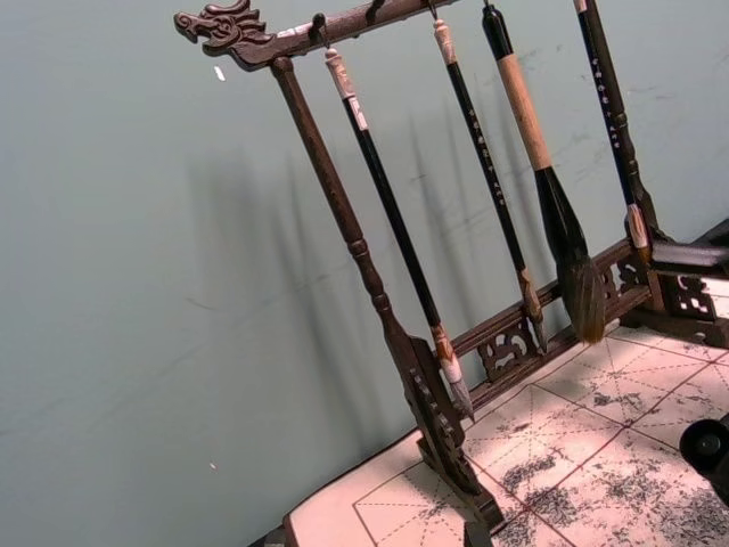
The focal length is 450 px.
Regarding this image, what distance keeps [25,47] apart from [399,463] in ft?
1.342

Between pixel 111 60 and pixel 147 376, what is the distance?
0.767 ft

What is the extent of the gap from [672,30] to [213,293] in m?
0.565

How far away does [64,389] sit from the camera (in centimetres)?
32.5

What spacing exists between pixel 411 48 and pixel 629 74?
0.262 metres

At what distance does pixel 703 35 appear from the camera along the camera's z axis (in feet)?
1.712

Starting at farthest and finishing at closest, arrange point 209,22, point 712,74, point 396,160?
1. point 712,74
2. point 396,160
3. point 209,22

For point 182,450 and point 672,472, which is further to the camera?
point 182,450

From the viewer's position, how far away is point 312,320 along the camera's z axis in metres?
0.401

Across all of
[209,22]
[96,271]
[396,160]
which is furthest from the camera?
[396,160]

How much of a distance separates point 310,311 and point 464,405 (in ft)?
0.516

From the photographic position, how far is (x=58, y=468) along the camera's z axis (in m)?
0.332

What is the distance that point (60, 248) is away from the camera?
0.315m

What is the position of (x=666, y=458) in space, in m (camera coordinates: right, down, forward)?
(0.196, 0.125, 0.291)

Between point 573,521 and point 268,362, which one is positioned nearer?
point 573,521

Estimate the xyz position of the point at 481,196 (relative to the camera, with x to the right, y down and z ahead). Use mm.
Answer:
(117, -71, 456)

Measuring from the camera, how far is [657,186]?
53.6 centimetres

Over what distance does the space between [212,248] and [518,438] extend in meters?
0.282

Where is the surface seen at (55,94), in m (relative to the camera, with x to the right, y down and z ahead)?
(-0.213, -0.118, 0.304)

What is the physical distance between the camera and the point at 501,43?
11.68 inches

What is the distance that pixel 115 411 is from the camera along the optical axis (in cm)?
34.2

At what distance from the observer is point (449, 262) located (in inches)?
17.72

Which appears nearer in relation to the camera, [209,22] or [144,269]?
[209,22]
